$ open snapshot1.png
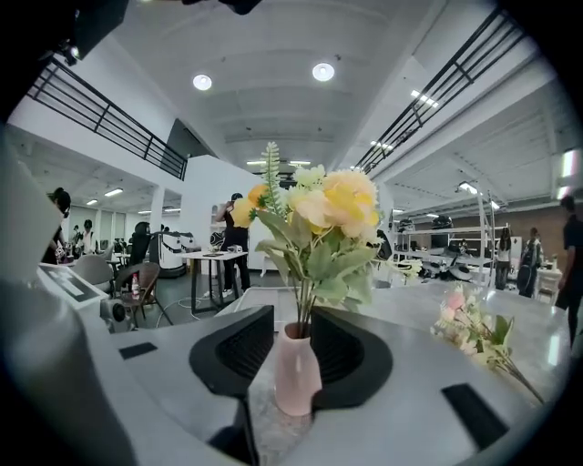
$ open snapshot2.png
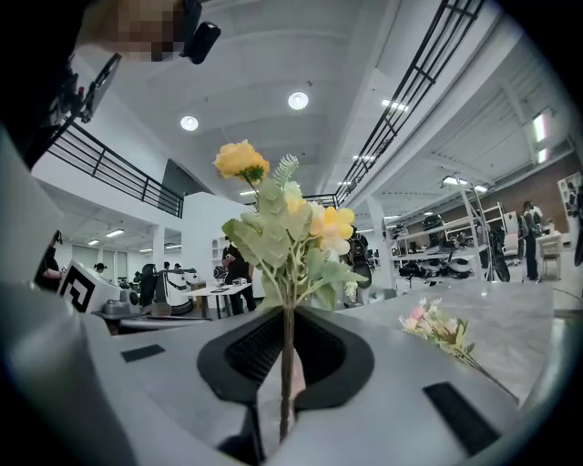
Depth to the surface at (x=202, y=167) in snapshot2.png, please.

4.7 metres.

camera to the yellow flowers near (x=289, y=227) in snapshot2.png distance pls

0.1 metres.

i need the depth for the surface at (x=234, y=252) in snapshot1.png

1.6 metres.

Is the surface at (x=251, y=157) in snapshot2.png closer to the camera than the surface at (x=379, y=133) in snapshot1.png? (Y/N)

Y.

